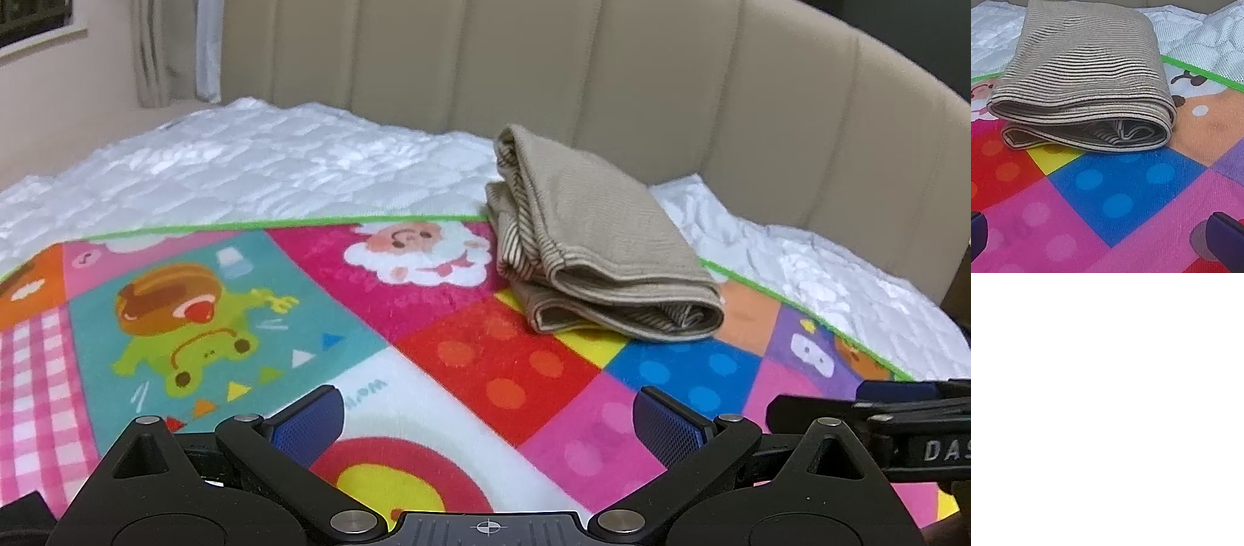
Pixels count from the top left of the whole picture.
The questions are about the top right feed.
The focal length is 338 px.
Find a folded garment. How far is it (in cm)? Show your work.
Location: (1087, 87)
Endpoints: (1002, 72), (1166, 78)
Apparent span = √((1166 - 1002)² + (78 - 72)²) = 164 px
Real span ≈ 15.0 cm
Depth = focal length × real span / apparent span = 338 × 15.0 / 164 = 30.9 cm
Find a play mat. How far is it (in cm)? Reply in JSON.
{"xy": [1091, 204], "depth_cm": 25.5}
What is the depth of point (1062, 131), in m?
0.297
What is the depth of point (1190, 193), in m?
0.237
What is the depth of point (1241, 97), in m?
0.311
